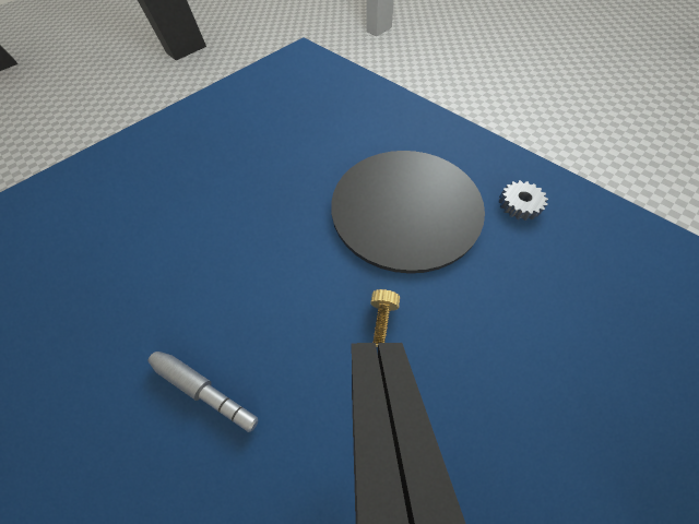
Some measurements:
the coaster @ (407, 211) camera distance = 17.4 centimetres
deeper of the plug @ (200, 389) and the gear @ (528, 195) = the gear
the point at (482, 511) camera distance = 10.9 centimetres
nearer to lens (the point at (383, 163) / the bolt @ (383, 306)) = the bolt @ (383, 306)
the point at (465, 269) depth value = 15.9 centimetres
